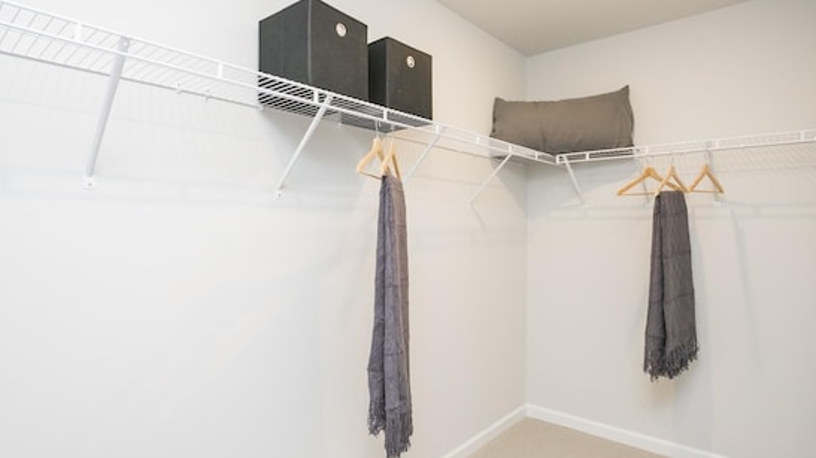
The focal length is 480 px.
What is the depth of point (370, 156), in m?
1.59
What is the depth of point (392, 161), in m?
1.65
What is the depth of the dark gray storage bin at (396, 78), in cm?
177.4
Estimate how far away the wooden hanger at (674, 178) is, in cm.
243.2
